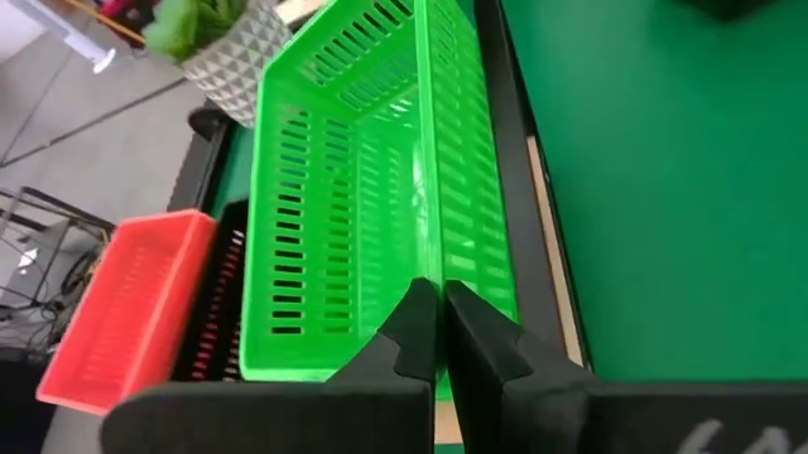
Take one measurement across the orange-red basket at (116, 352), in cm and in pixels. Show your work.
Actual size: about 15.4 cm
Opposite edges: (89, 411), (187, 211)
Size in the image = sqrt((187 - 89)^2 + (411 - 211)^2) = 223 px
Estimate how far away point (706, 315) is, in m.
0.24
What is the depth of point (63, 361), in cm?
31.7
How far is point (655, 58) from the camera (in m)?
0.33
